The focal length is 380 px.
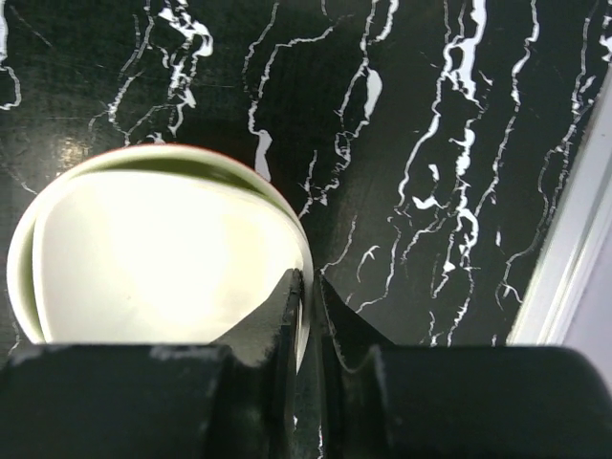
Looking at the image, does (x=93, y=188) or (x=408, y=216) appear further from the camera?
(x=408, y=216)

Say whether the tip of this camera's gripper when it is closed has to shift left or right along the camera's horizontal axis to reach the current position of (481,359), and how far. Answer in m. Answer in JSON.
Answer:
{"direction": "right", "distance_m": 0.017}

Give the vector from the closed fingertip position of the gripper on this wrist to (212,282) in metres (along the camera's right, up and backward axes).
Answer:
(-0.042, -0.003, -0.019)

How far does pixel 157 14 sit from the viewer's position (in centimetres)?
19.7

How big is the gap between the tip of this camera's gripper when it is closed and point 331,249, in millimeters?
98

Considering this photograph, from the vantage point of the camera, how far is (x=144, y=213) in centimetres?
14.9

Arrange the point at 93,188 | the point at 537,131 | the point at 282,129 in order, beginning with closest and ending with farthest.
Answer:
the point at 93,188 < the point at 282,129 < the point at 537,131

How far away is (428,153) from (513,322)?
149mm

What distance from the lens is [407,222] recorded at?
0.247 meters

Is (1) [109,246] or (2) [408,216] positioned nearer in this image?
(1) [109,246]

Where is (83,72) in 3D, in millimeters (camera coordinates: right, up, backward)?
(-122, 87, -200)

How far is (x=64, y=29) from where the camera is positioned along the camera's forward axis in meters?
0.193

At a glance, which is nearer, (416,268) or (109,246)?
(109,246)

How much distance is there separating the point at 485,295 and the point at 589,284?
0.088m

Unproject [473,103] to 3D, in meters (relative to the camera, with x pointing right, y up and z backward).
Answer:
(0.102, 0.081, -0.232)

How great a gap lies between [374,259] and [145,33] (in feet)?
0.618

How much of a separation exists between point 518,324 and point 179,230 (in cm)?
25.8

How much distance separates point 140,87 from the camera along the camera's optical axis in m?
0.205

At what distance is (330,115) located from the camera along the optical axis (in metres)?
0.223

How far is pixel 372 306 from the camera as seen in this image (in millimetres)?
261

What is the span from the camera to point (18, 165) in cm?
20.8

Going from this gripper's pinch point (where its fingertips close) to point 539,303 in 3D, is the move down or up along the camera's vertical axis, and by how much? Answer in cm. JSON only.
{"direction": "down", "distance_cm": 3.3}

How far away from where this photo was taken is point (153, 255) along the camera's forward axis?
0.530ft

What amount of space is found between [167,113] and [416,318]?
0.693ft

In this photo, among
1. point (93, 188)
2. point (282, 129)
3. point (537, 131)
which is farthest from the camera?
point (537, 131)

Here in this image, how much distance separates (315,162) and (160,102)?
0.309 ft

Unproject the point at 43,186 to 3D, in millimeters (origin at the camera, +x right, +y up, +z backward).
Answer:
(-153, 27, -213)
